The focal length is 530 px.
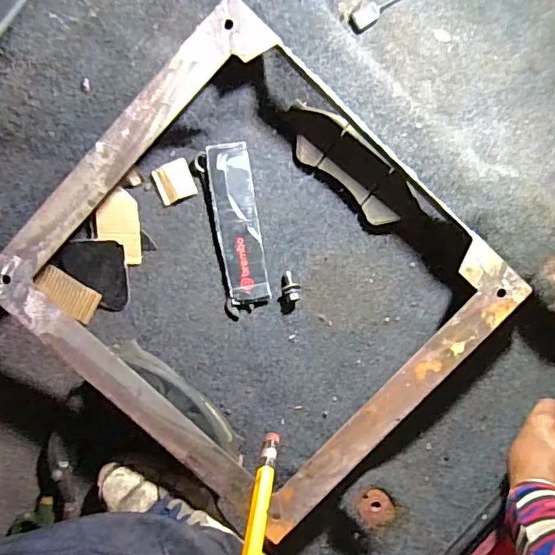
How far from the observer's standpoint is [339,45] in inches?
21.82

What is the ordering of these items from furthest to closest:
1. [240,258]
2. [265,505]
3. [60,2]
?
[240,258], [60,2], [265,505]

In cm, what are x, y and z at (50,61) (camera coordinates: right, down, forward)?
(-20.1, -19.1, 50.6)

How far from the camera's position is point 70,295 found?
0.60 metres

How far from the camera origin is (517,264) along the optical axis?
51.4 cm

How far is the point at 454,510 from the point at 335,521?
0.464 feet

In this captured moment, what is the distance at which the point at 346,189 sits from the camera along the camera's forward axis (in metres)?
0.57

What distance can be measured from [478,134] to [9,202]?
0.49 m

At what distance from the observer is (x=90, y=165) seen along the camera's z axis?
1.713 feet

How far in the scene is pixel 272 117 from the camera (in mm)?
585

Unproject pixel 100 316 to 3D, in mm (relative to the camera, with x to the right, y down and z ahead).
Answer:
(-195, 44, 600)

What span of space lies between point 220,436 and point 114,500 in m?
0.14

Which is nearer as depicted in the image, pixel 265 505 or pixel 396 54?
pixel 265 505

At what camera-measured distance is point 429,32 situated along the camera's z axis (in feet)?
1.94

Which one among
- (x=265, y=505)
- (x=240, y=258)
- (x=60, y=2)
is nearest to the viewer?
(x=265, y=505)

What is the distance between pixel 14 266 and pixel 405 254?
0.40m

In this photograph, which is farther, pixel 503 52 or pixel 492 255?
pixel 503 52

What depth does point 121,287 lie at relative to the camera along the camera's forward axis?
0.60m

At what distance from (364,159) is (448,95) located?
5.02 inches

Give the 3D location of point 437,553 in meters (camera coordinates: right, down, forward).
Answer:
(0.153, 0.265, 0.483)

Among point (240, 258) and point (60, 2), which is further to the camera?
point (240, 258)

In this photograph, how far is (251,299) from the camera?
1.912ft

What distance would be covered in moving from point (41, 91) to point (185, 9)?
15.2cm
